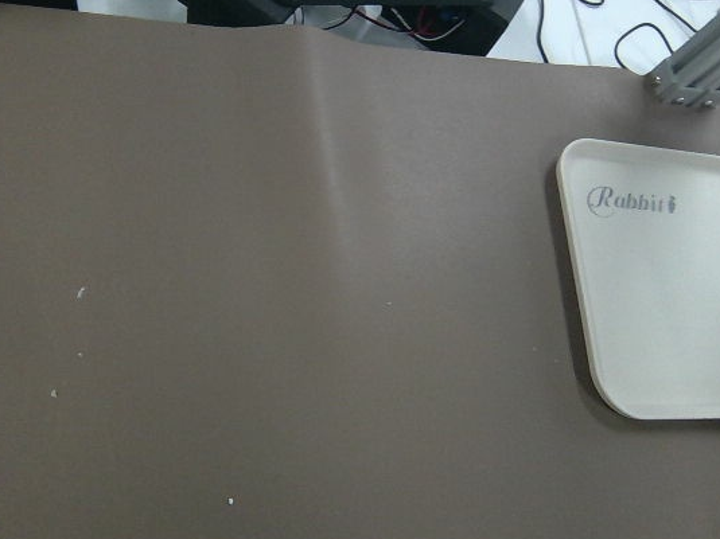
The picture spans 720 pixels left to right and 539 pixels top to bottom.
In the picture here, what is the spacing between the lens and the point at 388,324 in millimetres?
409

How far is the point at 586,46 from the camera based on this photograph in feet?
2.256

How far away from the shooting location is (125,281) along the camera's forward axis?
37.5 cm

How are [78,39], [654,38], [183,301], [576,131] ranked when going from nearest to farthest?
[183,301]
[78,39]
[576,131]
[654,38]

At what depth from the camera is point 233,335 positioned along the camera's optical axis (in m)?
0.381

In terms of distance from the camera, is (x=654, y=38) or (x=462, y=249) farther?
(x=654, y=38)

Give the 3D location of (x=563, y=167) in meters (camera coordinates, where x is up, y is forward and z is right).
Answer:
(0.078, 0.484, 0.155)

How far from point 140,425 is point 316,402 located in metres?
0.103

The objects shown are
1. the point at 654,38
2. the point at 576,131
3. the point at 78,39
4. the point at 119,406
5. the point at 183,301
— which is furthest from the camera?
the point at 654,38

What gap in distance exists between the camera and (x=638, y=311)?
1.508 feet

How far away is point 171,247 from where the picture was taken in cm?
38.8

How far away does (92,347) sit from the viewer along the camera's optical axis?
358 mm

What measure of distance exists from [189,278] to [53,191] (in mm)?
98

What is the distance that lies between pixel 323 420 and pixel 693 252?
322 mm

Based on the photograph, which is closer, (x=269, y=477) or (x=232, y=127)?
(x=269, y=477)

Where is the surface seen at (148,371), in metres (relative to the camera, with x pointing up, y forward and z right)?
(-0.060, 0.361, -0.123)

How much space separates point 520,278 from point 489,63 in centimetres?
18.0

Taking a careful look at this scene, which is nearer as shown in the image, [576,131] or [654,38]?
[576,131]

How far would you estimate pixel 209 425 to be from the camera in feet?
1.182

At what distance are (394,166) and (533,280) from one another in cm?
12.8

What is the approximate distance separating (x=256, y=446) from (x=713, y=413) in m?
0.326

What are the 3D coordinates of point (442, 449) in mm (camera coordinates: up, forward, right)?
(-113, 392, 52)

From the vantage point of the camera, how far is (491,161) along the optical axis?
47.3 centimetres
